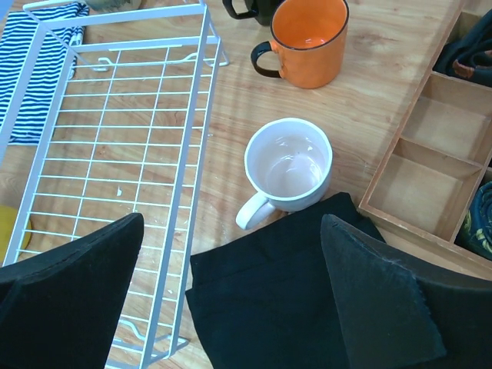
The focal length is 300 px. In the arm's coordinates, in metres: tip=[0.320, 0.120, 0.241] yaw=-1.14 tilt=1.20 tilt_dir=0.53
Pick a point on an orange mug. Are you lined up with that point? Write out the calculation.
Orange mug: pixel (308, 27)
Going straight down, the gripper lands at: (279, 254)
Error right in the image ≈ 0.052 m
Error up in the image ≈ 0.290 m
Image right, in the arm's axes = (cos(yaw), sin(yaw)) = (cos(-1.14), sin(-1.14)) = (0.418, -0.909)
Image up, in the arm's axes = (-sin(yaw), cos(yaw)) = (0.909, 0.418)
Move = error right × image right + error up × image up = 0.052 × (0.418, -0.909) + 0.290 × (0.909, 0.418) = (0.285, 0.074) m
Target = tip + move = (0.320, 0.120) + (0.285, 0.074) = (0.605, 0.194) m
Length of the move = √(0.285² + 0.074²) = 0.294 m
Lined up (within 0.02 m)? 0.294 ≥ 0.02, so no
